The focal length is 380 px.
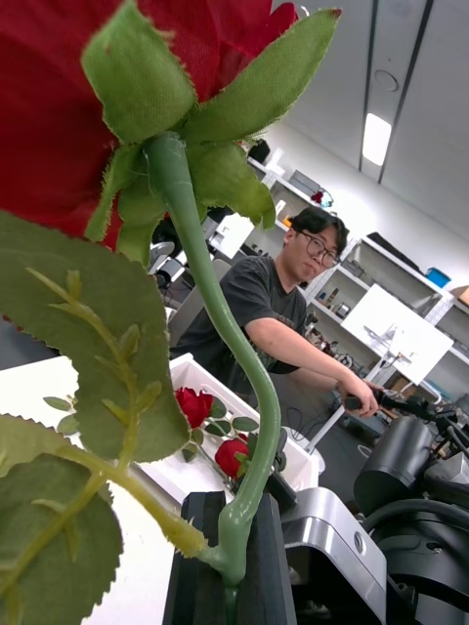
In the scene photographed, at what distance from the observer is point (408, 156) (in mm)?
4198

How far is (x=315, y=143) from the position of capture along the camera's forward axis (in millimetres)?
5672

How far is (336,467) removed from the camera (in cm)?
317.7

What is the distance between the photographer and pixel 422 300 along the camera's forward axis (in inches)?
203.16

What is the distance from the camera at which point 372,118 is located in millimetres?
3965

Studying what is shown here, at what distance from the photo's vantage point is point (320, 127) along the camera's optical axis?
16.764 feet

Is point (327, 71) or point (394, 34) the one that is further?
point (327, 71)

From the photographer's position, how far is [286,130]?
5773mm

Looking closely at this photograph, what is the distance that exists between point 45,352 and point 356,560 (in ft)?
7.22

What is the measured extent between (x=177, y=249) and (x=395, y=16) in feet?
7.27

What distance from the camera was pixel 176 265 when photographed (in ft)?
6.77

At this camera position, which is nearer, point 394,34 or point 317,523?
point 317,523

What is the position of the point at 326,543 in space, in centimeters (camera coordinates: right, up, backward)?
(2.9, -7.1, -11.6)

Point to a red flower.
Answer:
(60,108)

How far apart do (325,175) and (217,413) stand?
552.3 centimetres

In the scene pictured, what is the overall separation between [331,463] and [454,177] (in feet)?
10.29

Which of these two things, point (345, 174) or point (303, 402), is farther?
point (345, 174)

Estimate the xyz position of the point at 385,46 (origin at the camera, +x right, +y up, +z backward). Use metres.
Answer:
(1.172, 2.045, -2.902)
